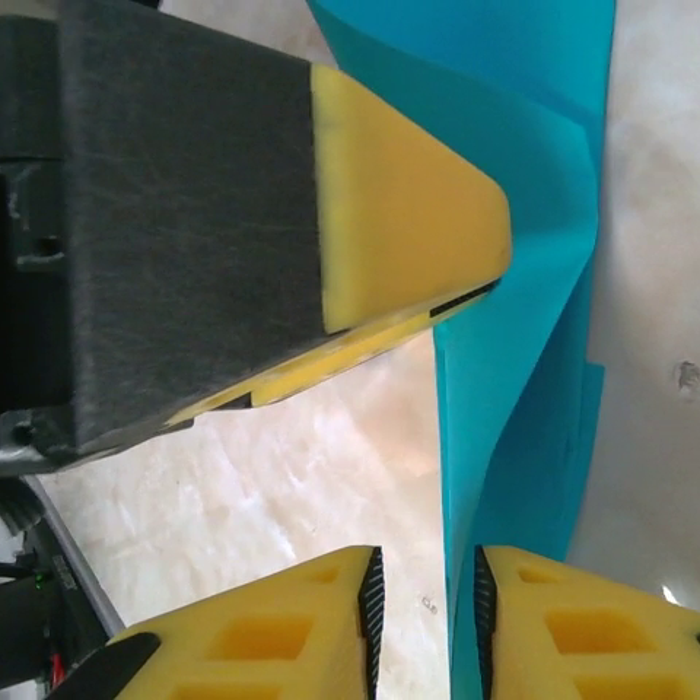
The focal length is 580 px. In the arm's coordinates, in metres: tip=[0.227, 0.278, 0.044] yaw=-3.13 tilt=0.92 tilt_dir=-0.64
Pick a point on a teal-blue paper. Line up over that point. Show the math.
Teal-blue paper: at (502, 79)
Going straight down, the gripper lands at: (549, 535)
Gap right in the picture ≈ -0.009 m
Gap up in the picture ≈ 0.099 m
Picture right, in the arm's axes = (cos(yaw), sin(yaw)) = (cos(-3.13), sin(-3.13)) = (-1.000, -0.012)
Picture up, in the arm's axes = (-sin(yaw), cos(yaw)) = (0.012, -1.000)
Move = gap right × picture right + gap up × picture up = -0.009 × (-1.000, -0.012) + 0.099 × (0.012, -1.000) = (0.010, -0.099) m
Target = tip + move = (0.227, 0.278) + (0.010, -0.099) = (0.237, 0.179) m
Length of the move = √(0.010² + (-0.099)²) = 0.100 m
Lined up to begin with (within 0.02 m)? 0.100 ≥ 0.02, so no
